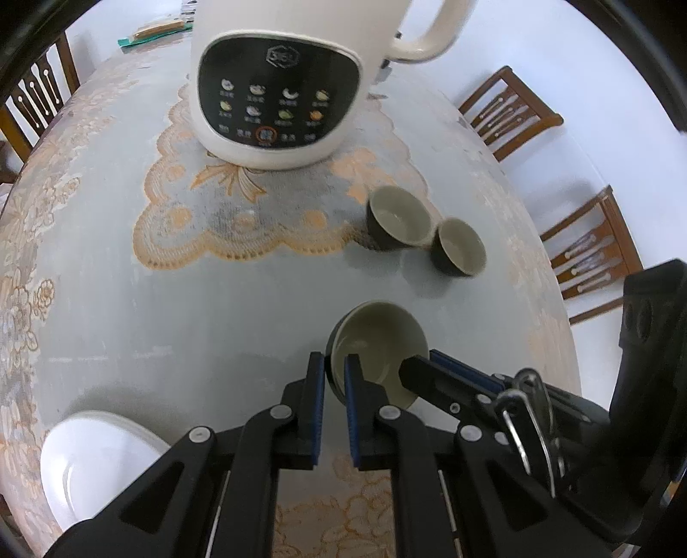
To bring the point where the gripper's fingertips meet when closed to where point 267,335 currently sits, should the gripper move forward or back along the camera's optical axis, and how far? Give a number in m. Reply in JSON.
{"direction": "forward", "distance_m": 0.041}

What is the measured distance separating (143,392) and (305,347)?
0.391 ft

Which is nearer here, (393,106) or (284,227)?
(284,227)

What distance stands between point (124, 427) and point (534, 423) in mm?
211

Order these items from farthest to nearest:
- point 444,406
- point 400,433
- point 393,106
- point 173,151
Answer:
1. point 393,106
2. point 173,151
3. point 444,406
4. point 400,433

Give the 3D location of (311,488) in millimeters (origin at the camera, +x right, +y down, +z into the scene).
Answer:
(-14, 133, 142)

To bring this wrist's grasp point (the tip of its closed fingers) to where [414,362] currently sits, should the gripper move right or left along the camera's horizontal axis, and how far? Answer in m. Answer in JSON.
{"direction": "right", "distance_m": 0.041}

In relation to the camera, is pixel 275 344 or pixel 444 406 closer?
pixel 444 406

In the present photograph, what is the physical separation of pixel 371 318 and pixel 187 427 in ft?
0.442

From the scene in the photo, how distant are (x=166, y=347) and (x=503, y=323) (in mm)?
317

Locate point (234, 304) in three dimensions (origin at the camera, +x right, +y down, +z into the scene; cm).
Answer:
(-6.7, 0.8, 17.1)

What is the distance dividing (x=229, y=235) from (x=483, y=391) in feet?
0.632

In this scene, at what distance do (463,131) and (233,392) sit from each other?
56.3cm

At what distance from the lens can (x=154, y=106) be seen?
211 millimetres

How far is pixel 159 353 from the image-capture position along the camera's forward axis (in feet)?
0.472

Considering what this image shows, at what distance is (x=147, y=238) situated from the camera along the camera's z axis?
0.165m

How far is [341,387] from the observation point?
11.9 centimetres

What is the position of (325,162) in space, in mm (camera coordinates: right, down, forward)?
(-7, -131, 243)

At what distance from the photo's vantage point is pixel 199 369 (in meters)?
0.150

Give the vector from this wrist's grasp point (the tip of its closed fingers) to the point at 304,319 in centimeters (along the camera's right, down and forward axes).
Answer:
(-1.9, -1.6, 5.3)

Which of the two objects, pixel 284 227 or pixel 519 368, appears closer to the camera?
pixel 284 227

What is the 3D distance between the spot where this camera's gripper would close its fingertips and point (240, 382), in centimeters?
6.8

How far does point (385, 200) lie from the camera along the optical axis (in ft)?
0.713

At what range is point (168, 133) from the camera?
20.3 centimetres

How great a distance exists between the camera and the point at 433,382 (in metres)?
0.111

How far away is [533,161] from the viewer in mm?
763

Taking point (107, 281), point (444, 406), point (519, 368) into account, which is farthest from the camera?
point (519, 368)
